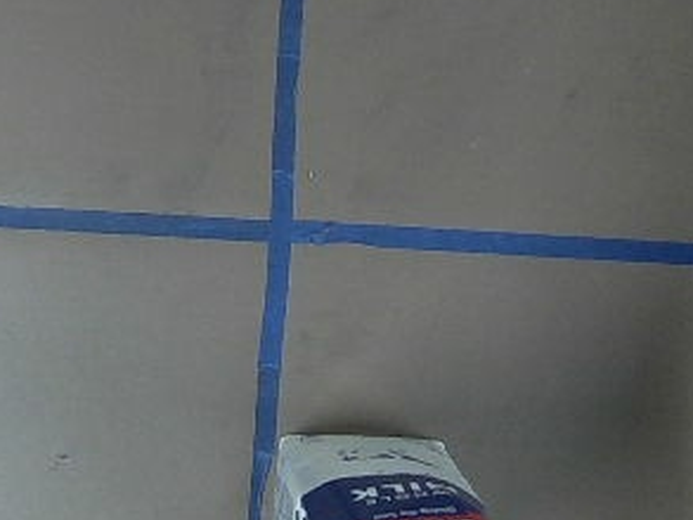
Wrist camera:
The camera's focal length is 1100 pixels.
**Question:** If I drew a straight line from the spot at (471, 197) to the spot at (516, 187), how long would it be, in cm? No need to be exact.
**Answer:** 2

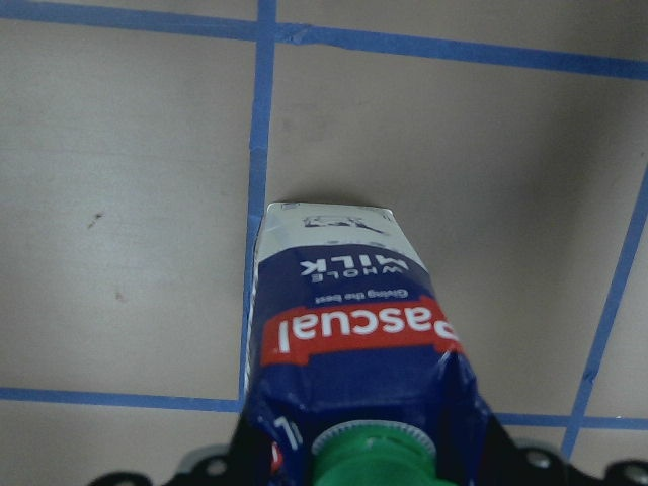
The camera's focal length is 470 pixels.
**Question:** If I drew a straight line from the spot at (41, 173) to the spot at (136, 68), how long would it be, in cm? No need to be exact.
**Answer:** 8

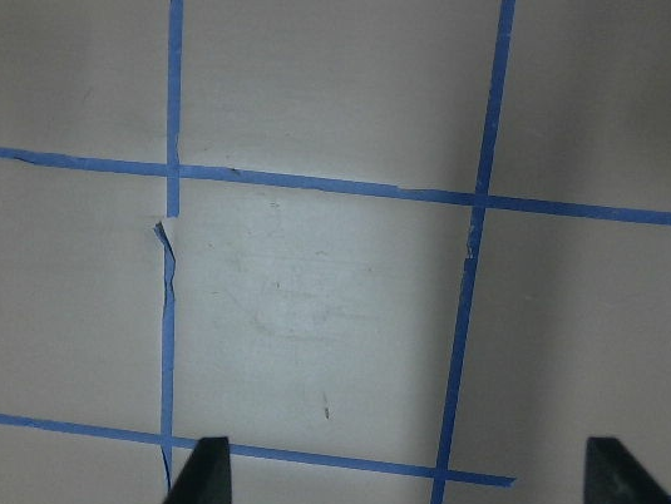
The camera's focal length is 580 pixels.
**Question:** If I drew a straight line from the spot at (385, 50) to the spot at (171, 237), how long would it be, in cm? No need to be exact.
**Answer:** 22

